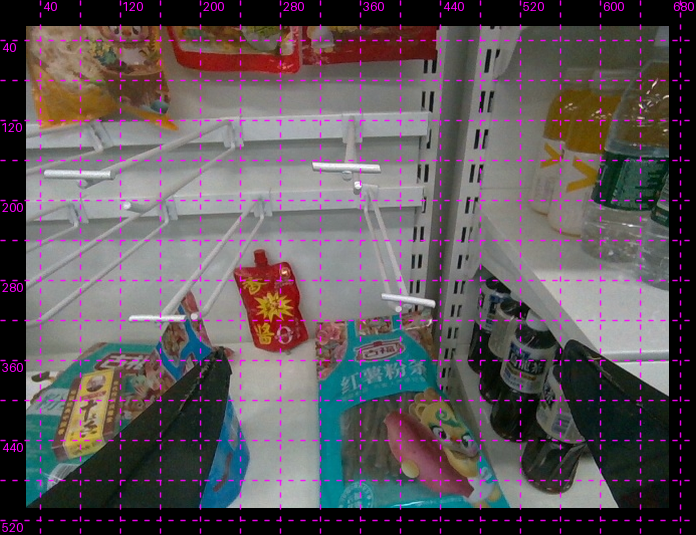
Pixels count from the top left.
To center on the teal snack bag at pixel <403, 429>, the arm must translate right.
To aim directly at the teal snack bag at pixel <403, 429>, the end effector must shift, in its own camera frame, down.
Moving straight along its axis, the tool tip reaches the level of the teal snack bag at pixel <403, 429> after 243 mm.
